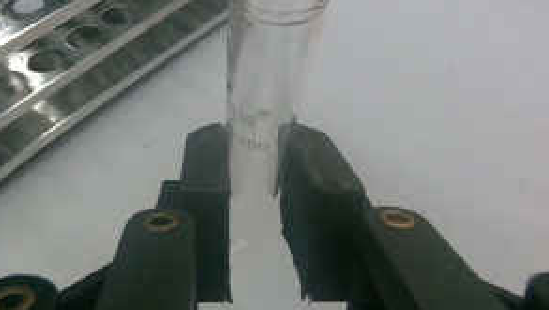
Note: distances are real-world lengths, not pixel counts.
So how far is the spot at column 207, row 81 from the spot at column 527, row 192? -> That's roughly 184 millimeters.
What is the depth value of the spot at column 207, row 81? -> The spot at column 207, row 81 sits about 253 millimeters away.
Length of the straight line joining the spot at column 194, row 10 and the spot at column 145, row 126? -> I get 90 millimeters.
I'd like the distance from the camera to the spot at column 194, row 10. -> Estimated at 265 millimeters.
The spot at column 480, row 260 vs the spot at column 179, row 32: is the first one nearer the camera? Return a boolean. -> true
How far back from the lens is the spot at column 145, row 126? -> Somewhere near 228 millimeters.
